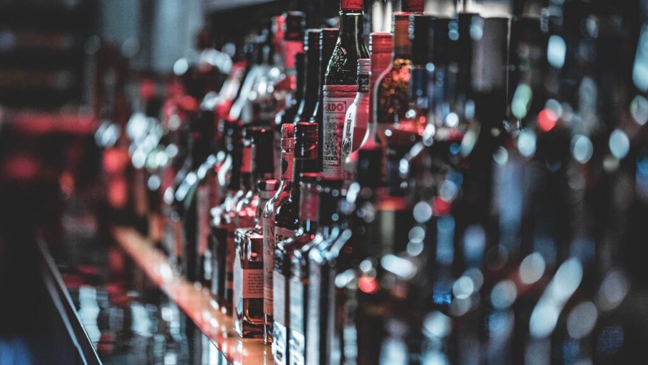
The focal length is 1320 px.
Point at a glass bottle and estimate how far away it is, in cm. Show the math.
Pixel: (271, 224)
Edges: (265, 342), (288, 124)
Size in pixels = sqrt((288 - 265)**2 + (342 - 124)**2) = 219 px
Actual size ~ 30.3 cm
Depth = focal length * actual size / size in pixels = 1320 * 30.3 / 219 = 182.6 cm
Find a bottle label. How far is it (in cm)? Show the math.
Pixel: (314, 314)
Edges: (312, 362), (314, 262)
Size in pixels = sqrt((314 - 312)**2 + (362 - 262)**2) = 100 px
Actual size ~ 12.0 cm
Depth = focal length * actual size / size in pixels = 1320 * 12.0 / 100 = 158.4 cm
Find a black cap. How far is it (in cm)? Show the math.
Pixel: (422, 39)
Edges: (419, 65), (424, 15)
Size in pixels = sqrt((424 - 419)**2 + (65 - 15)**2) = 50 px
Actual size ~ 5.9 cm
Depth = focal length * actual size / size in pixels = 1320 * 5.9 / 50 = 155.8 cm
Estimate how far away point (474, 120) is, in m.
1.60
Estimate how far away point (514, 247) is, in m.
1.42
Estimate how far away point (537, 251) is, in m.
1.39
